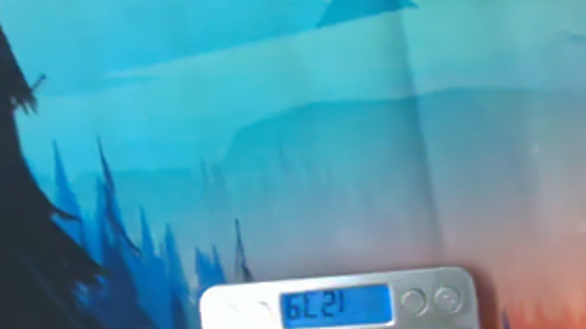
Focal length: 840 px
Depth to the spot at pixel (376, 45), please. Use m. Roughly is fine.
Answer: 0.32 meters
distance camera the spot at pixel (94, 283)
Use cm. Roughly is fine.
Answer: 35 centimeters
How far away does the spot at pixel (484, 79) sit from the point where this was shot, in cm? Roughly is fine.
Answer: 31 centimeters
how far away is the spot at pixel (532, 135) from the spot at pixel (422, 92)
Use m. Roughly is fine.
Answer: 0.04 meters
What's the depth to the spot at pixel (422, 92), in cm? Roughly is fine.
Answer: 31 centimeters
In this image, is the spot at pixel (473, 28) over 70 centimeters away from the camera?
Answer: No
